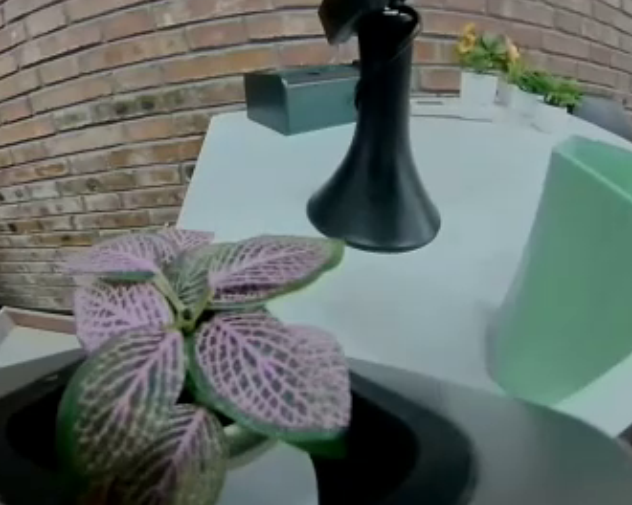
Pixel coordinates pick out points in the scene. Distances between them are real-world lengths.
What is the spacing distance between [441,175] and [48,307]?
130.5 centimetres

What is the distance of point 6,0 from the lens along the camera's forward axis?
240 millimetres

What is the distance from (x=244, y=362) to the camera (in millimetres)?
79

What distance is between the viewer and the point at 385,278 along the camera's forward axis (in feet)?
0.596

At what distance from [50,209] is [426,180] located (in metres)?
0.899

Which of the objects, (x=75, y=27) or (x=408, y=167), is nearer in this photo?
(x=408, y=167)

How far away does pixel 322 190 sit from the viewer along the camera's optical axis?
9.04 inches

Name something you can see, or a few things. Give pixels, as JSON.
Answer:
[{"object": "green cup", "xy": [596, 282]}, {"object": "small plant", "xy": [196, 368]}]

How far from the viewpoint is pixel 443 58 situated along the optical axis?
0.587 m

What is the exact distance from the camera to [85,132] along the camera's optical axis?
0.493m

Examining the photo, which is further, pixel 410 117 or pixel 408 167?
pixel 410 117

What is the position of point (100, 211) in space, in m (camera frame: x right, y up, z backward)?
(-0.572, 0.101, -0.629)

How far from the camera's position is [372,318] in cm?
15.8

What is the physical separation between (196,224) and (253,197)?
60 millimetres

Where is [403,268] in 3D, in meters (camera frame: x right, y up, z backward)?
(0.054, -0.010, -0.188)

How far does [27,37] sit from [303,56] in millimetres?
636

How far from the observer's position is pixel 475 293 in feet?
0.570
